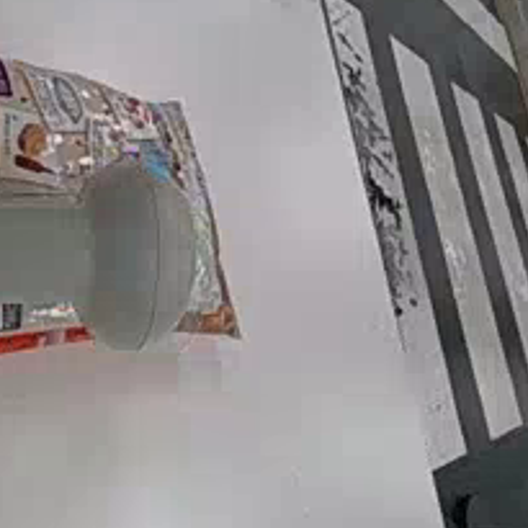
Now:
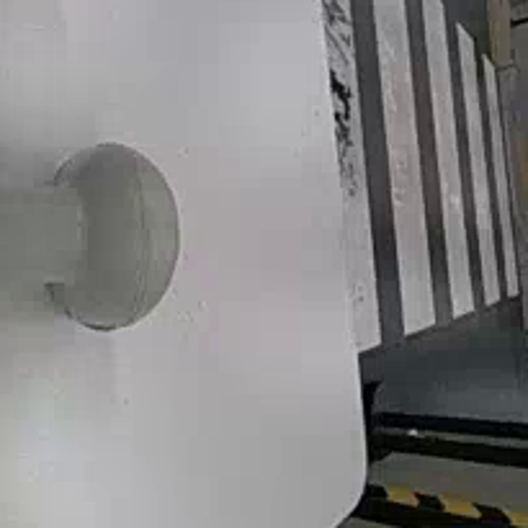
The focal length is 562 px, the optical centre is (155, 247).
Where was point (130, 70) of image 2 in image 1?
[256, 371]
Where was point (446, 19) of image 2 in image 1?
[483, 112]
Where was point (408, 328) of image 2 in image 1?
[493, 431]
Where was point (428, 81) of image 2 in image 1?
[475, 176]
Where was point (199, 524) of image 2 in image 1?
out of view
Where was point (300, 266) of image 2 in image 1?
[388, 473]
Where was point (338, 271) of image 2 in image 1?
[419, 466]
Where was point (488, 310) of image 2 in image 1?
out of view
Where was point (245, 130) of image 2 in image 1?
[334, 377]
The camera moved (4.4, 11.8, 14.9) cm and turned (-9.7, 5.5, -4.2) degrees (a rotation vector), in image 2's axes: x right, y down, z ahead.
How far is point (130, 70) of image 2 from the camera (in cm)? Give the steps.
Match in image 1: (256, 371)
Lens distortion: small
With the camera's turn undone = (256, 371) rotated by (9.7, -5.5, 4.2) degrees = (194, 278)
Disparity in y = 278 − 70 = 208 px
Pixels from centre = 278 − 247 = 31 px
Depth = (focal length × move down − pixels from centre × move ahead) / disparity = (562 × 11.8 − 31 × 14.9) / 208 = (6631.6 − 461.9) / 208 = 6169.7 / 208 = 29.7 cm
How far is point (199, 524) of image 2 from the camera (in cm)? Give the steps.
Match in image 1: out of view, so can't triangulate
Estimated depth ≈ 30.5 cm
